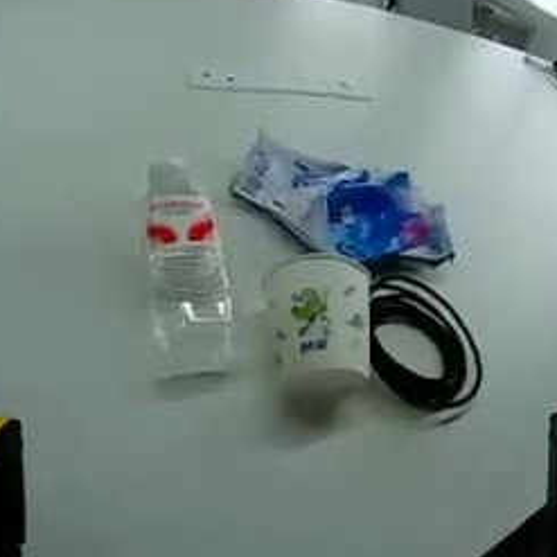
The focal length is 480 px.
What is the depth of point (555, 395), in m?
0.349
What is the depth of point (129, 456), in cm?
22.9
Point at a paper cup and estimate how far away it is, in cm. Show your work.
Location: (314, 292)
Endpoints: (316, 255), (316, 398)
Size in the image = 398 - 255 = 143 px
Real size ≈ 9.0 cm
Distance = focal length · real size / size in the image = 480 · 9.0 / 143 = 30.2 cm
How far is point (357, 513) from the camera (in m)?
0.239
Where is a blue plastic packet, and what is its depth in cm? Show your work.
Location: (370, 217)
Endpoints: (236, 176), (449, 235)
Size in the image = √((449 - 236)² + (235 - 176)²) = 221 px
Real size ≈ 20.7 cm
Distance = focal length · real size / size in the image = 480 · 20.7 / 221 = 45.0 cm
